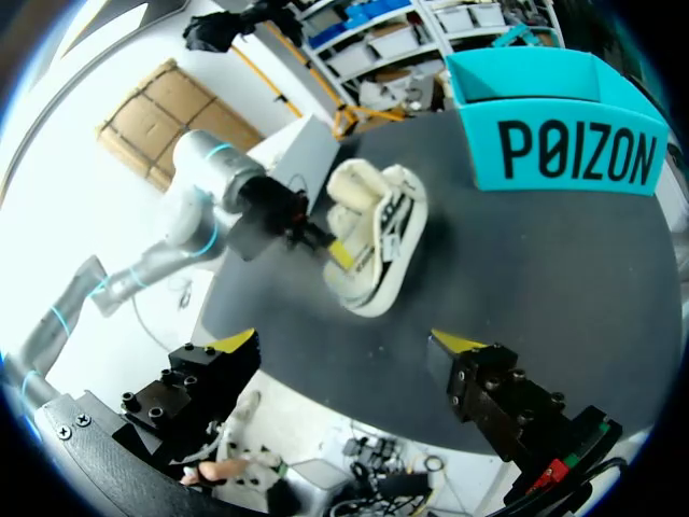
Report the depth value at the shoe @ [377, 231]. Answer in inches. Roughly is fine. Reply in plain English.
11 inches.
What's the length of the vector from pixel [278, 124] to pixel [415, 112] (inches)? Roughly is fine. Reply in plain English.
Somewhere around 49 inches.
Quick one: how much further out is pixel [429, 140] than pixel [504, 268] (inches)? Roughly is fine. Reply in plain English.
Just about 8 inches.
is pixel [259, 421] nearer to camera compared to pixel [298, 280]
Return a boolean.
False
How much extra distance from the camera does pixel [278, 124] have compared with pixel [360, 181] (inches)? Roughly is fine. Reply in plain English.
About 61 inches further away.
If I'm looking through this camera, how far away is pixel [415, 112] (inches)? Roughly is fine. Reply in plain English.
About 57 inches from the camera.
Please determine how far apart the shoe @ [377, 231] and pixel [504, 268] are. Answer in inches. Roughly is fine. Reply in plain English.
I get 7 inches.
